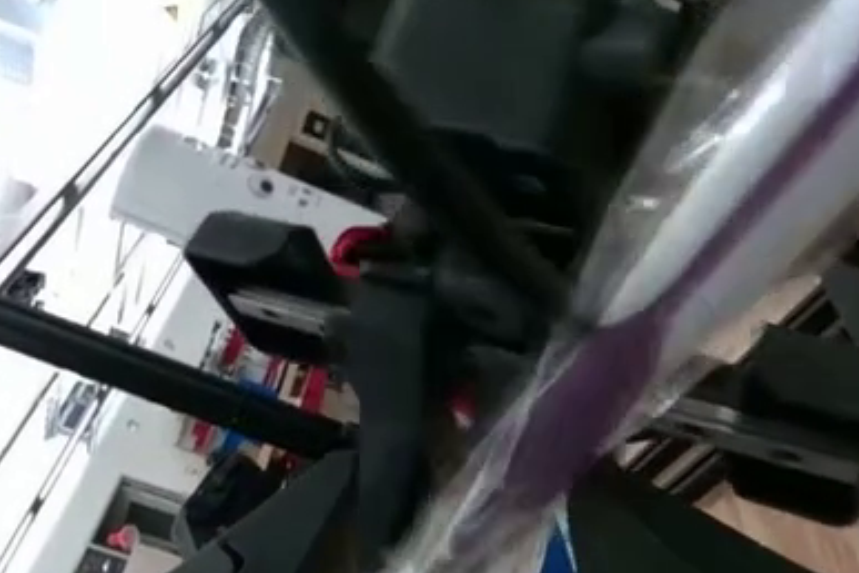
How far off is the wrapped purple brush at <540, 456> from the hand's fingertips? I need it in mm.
14 mm
